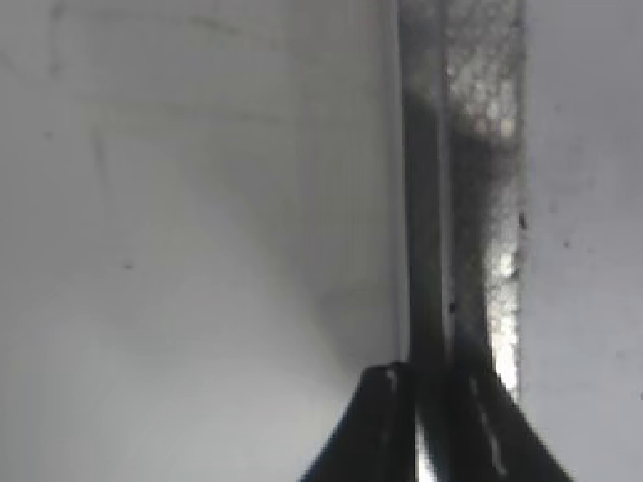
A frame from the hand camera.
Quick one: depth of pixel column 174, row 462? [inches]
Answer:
Pixel column 174, row 462 sits about 5.1 in away.
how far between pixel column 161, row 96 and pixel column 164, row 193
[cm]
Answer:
Best guess: 1.3 cm.
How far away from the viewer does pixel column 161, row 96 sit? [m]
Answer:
Around 0.108 m.
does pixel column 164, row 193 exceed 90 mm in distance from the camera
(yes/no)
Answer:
yes
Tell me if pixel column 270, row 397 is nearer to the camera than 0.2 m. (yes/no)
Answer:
yes
